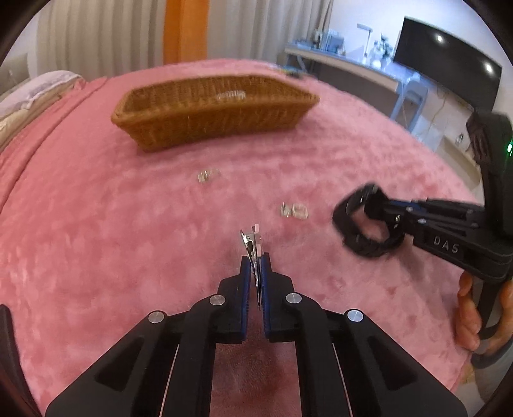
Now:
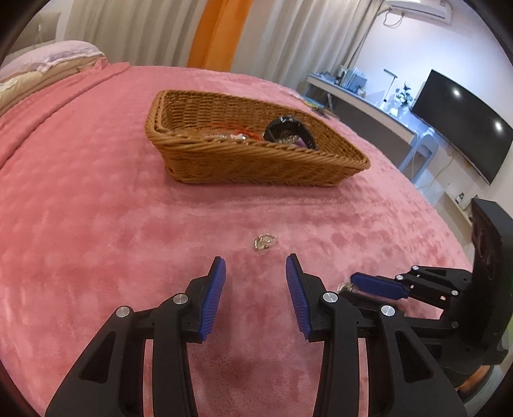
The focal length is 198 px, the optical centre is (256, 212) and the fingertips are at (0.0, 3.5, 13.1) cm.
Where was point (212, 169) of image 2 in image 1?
[165, 133]
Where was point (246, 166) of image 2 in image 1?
[194, 125]
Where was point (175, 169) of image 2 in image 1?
[139, 141]
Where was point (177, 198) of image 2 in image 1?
[144, 162]
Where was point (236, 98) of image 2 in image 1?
[192, 80]
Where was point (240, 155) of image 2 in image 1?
[183, 115]
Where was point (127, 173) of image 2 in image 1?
[108, 157]
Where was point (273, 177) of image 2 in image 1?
[222, 129]
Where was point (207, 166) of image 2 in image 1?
[160, 131]
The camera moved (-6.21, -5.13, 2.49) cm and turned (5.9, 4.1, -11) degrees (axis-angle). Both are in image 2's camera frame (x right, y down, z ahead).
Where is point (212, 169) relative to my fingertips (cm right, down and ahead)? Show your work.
In image 1: (165, 133)
Lens distortion: too large to triangulate
Depth ≈ 17.9 cm
Right of the camera ≈ -4.2 cm
Down from the camera ≈ -4.0 cm
Offset = (right, down, depth) - fingertips = (-4.2, -4.0, 17.9) - (0.0, 3.5, 13.1) = (-4.2, -7.5, 4.8) cm
Is that point where the fingertips would close? no
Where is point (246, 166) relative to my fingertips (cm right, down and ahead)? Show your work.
In image 1: (194, 125)
Lens distortion: too large to triangulate
Depth ≈ 19.0 cm
Right of the camera = (x - centre x) · depth / focal length = (246 - 256) · 19.0 / 198 = -1.0 cm
Down from the camera = (y - centre y) · depth / focal length = (166 - 212) · 19.0 / 198 = -4.4 cm
Offset = (right, down, depth) - fingertips = (-1.0, -4.4, 19.0) - (0.0, 3.5, 13.1) = (-1.0, -7.9, 5.9) cm
Is that point where the fingertips would close? no
